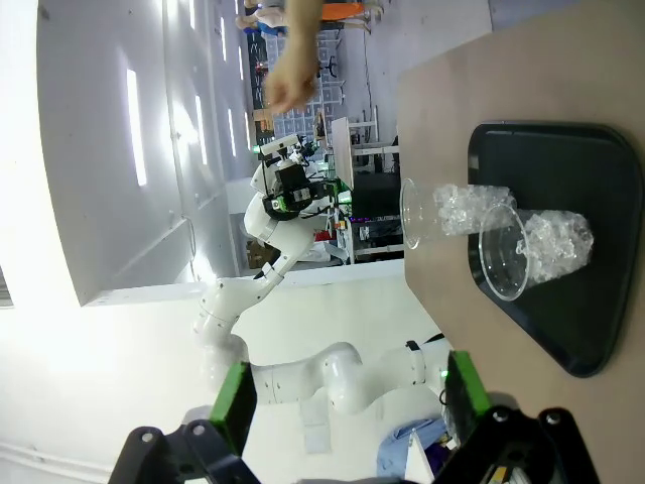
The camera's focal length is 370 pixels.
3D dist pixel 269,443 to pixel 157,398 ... 56.2 cm
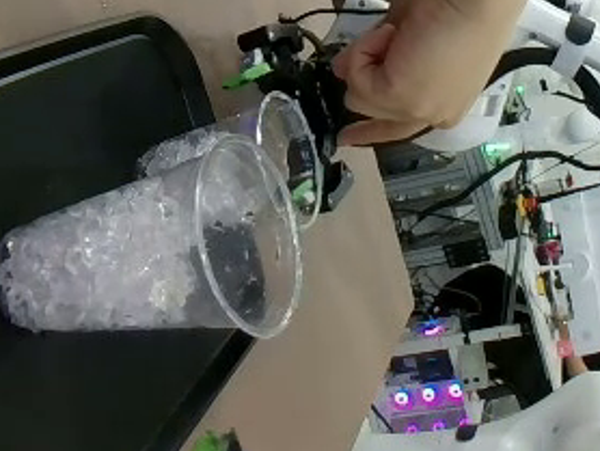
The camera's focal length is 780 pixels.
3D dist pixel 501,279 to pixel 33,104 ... 278.8 cm
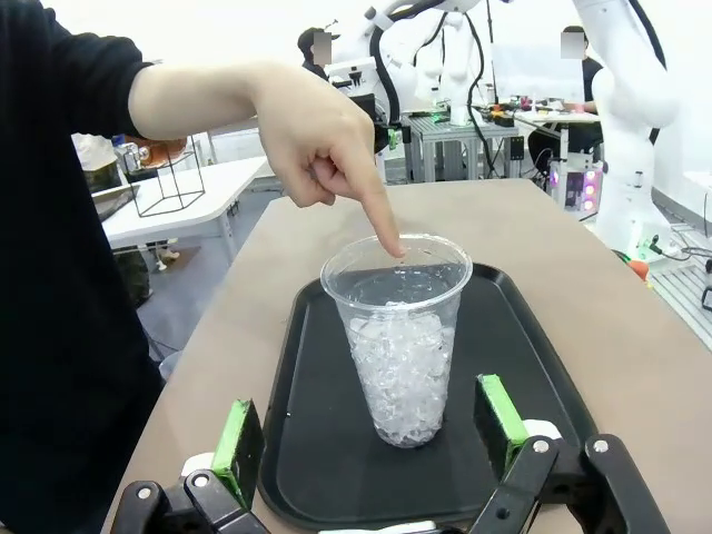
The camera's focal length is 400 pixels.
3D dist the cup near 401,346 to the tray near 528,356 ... 20.9 cm
